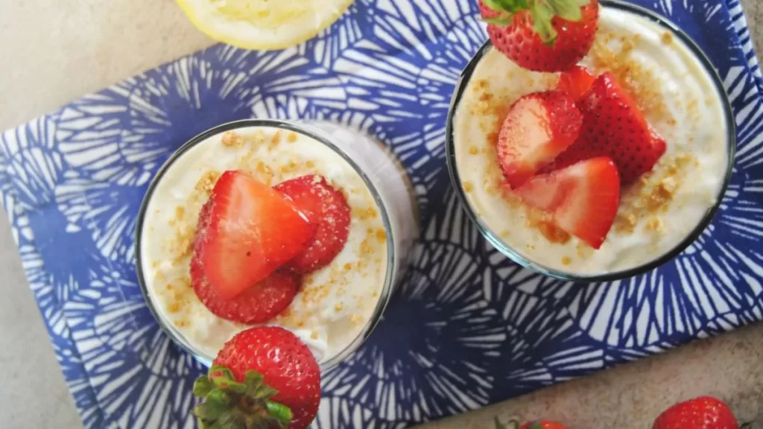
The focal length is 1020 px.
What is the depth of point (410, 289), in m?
0.37
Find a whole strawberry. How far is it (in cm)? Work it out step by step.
Position in the image: (260, 382)
Edges: (194, 408), (318, 367)
Span in the image = √((318 − 194)² + (408 − 367)²) = 131 px
Physical span ≈ 3.7 cm
Distance from the camera = focal length × physical span / span in the image = 1020 × 3.7 / 131 = 28.8 cm
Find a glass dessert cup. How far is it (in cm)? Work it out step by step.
Position in the image: (342, 156)
Edges: (135, 264), (410, 192)
Span in the image = √((410 − 135)² + (264 − 192)²) = 284 px
Physical span ≈ 9.3 cm
Distance from the camera = focal length × physical span / span in the image = 1020 × 9.3 / 284 = 33.4 cm
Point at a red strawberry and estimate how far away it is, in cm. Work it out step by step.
Position in the image: (247, 234)
Edges: (212, 285), (275, 191)
Span in the image = √((275 − 212)² + (285 − 191)²) = 113 px
Physical span ≈ 3.4 cm
Distance from the camera = focal length × physical span / span in the image = 1020 × 3.4 / 113 = 30.7 cm
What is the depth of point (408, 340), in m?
0.37
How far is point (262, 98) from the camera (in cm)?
37.7
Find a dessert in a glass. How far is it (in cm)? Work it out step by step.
Position in the image: (274, 237)
Edges: (138, 259), (413, 211)
Span in the image = √((413 − 138)² + (259 − 211)²) = 279 px
Physical span ≈ 8.9 cm
Distance from the camera = focal length × physical span / span in the image = 1020 × 8.9 / 279 = 32.5 cm
